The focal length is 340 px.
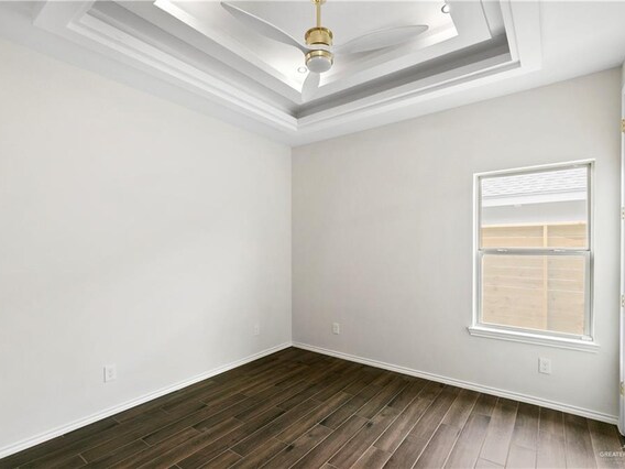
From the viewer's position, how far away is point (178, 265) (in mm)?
3272

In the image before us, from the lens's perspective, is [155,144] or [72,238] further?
[155,144]

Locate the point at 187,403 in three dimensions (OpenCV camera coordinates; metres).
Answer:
(-1.10, 1.49, 2.96)

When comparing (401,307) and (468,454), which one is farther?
(401,307)

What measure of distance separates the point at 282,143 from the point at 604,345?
386 centimetres

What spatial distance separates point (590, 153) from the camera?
8.82 feet

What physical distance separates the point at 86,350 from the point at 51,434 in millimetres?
581

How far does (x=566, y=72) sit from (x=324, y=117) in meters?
2.14

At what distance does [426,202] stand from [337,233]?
3.80 ft

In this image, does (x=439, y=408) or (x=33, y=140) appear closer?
(x=33, y=140)

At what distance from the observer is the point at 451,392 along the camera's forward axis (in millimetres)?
3167

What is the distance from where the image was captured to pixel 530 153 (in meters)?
2.93

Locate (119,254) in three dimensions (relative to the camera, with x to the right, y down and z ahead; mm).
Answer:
(-1625, 171, 2827)

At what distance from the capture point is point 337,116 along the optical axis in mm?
3640

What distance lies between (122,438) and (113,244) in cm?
146

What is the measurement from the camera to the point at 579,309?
281cm

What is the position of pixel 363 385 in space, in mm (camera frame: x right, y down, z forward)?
(505, 1497, 3344)

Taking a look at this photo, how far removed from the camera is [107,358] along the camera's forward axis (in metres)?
2.73

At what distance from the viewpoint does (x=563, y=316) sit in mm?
2872

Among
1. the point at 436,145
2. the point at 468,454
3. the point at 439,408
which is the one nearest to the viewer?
the point at 468,454

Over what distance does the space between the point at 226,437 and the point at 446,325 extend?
2.23m

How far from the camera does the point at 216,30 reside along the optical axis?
8.40ft

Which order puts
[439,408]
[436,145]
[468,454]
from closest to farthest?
[468,454], [439,408], [436,145]
